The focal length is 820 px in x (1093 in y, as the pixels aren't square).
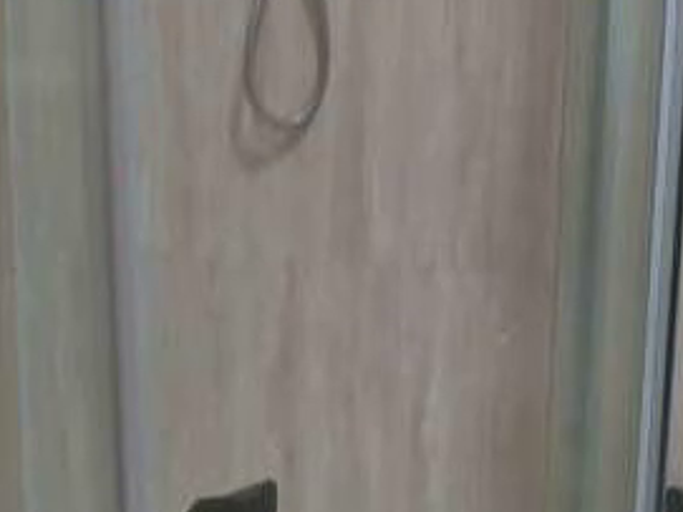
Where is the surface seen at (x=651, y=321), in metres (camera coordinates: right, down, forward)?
(0.306, 0.048, 0.780)

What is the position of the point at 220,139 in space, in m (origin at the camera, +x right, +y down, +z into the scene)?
(-0.161, -0.120, 1.156)

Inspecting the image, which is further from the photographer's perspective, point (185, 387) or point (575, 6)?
point (185, 387)

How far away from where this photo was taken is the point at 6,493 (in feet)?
3.85

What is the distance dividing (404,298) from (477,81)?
24.7 cm

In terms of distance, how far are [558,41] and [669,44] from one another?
38.4 centimetres

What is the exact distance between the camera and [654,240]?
0.77m

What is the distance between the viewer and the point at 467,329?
3.765 ft

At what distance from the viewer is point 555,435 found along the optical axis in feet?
3.74

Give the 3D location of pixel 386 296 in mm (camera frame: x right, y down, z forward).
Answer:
(68, 42, 1154)

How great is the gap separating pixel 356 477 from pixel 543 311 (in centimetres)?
31.9

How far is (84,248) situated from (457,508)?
59.1 centimetres

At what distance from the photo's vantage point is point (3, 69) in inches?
45.59

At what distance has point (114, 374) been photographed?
1.20 meters

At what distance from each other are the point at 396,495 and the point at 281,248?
31.1cm

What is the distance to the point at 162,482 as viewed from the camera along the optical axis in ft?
3.97

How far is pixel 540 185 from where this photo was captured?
3.675 feet

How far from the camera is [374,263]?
115.1 centimetres

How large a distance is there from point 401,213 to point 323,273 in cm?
12.6
